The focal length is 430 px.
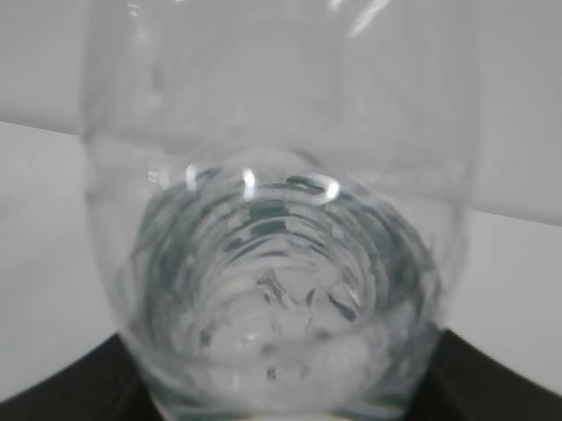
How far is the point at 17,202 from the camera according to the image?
1.590 feet

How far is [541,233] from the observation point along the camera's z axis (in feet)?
1.442

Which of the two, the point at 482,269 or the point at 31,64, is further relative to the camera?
the point at 31,64

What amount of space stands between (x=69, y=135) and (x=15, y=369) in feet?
1.538

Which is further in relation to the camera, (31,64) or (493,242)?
(31,64)

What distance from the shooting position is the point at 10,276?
0.369 metres

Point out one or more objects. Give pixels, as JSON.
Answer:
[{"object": "bottle", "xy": [281, 175]}]

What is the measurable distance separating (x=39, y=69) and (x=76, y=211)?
27.8 cm

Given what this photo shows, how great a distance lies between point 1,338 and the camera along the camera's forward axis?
1.009ft

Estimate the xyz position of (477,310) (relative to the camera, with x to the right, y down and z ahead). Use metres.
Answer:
(0.151, 0.090, 0.339)

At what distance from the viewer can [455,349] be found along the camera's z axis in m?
0.079

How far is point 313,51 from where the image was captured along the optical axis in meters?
0.403

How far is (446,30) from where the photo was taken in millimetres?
381

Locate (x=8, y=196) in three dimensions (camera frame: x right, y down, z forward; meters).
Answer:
(-0.314, 0.002, 0.497)

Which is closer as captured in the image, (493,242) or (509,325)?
(509,325)

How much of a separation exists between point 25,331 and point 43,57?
43.8cm

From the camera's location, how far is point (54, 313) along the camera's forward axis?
331mm
